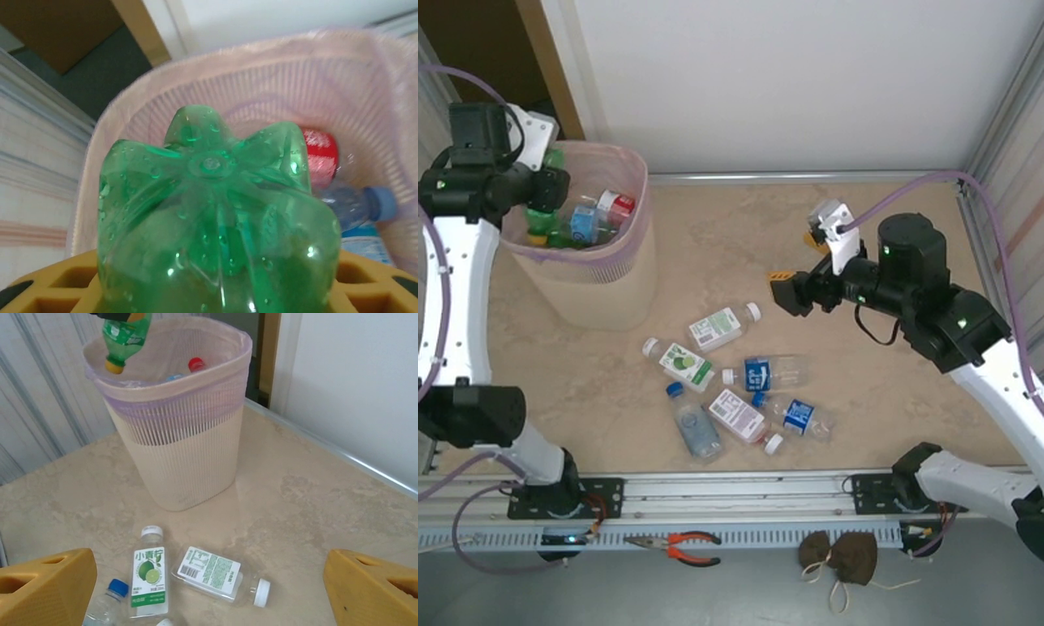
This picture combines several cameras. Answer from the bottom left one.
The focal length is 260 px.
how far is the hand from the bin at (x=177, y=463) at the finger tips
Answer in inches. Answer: ~14.0 in
